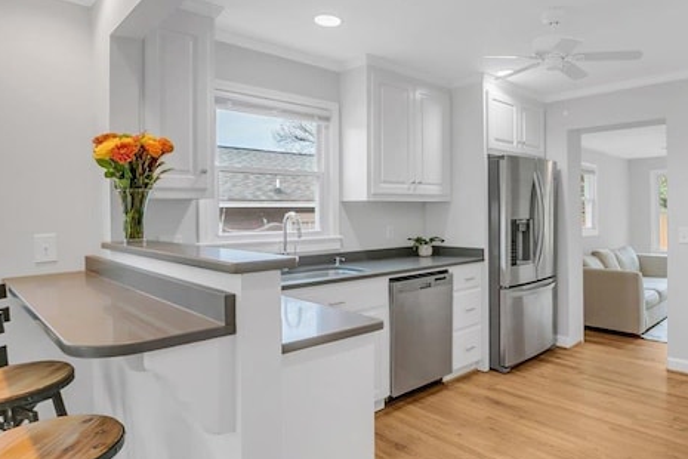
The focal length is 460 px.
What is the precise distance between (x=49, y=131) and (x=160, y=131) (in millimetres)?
532

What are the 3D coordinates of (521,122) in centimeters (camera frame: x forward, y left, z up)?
(408, -165, 99)

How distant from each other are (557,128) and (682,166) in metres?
1.18

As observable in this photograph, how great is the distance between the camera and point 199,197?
8.43 feet

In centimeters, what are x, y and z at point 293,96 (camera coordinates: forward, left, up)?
(335, 35, 96)

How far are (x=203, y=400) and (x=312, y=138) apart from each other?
8.58 ft

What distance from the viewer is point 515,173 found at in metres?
3.72

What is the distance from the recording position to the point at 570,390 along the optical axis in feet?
10.8

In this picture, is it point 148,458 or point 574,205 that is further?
point 574,205

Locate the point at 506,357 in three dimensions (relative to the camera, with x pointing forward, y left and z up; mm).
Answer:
(3685, -1342, -1049)

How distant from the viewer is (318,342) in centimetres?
135

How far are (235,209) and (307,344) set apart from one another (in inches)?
80.0

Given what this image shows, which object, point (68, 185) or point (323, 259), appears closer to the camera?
point (68, 185)

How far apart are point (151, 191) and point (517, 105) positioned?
3.18 metres

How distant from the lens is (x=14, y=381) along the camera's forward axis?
5.96ft

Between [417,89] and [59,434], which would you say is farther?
[417,89]

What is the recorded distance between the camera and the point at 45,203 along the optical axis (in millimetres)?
2431

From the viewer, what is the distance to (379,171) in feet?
11.4

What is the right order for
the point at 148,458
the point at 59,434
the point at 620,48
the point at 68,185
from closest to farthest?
the point at 59,434, the point at 148,458, the point at 68,185, the point at 620,48

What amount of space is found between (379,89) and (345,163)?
621 millimetres

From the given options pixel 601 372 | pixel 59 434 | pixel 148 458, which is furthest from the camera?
pixel 601 372

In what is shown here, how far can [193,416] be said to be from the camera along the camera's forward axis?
50.9 inches

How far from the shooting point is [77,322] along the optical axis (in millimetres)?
1360
